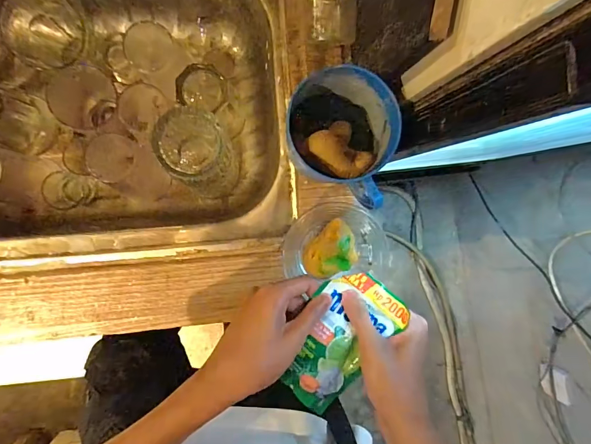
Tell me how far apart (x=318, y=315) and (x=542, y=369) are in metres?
1.076

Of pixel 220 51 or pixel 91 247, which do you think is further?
pixel 220 51

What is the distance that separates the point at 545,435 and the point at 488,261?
0.583m

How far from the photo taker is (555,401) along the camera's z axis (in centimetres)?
110.5

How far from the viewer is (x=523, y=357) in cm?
124.1

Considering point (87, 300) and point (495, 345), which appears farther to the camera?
point (495, 345)

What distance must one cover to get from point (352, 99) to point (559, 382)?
3.630ft

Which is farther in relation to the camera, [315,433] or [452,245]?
[452,245]

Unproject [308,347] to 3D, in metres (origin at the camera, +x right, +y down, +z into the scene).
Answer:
(0.012, 0.125, 0.370)

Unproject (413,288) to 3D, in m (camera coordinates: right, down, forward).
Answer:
(0.453, 0.253, 1.430)

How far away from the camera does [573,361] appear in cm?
99.8

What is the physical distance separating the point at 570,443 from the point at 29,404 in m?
1.842

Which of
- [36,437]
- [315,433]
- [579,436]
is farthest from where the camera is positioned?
[36,437]

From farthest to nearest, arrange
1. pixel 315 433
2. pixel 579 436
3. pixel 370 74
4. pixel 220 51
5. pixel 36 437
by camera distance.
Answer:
1. pixel 36 437
2. pixel 579 436
3. pixel 220 51
4. pixel 315 433
5. pixel 370 74

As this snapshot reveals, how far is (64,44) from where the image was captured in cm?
52.0

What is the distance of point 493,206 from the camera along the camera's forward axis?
45.78 inches

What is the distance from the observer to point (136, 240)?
1.445 ft

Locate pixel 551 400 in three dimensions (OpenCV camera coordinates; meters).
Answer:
(0.767, 0.535, 1.121)

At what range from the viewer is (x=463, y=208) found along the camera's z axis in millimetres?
1333

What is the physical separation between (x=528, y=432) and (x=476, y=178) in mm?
915

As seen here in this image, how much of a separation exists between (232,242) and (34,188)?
0.279 metres

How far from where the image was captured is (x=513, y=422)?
1382 mm

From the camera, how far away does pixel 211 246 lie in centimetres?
46.3
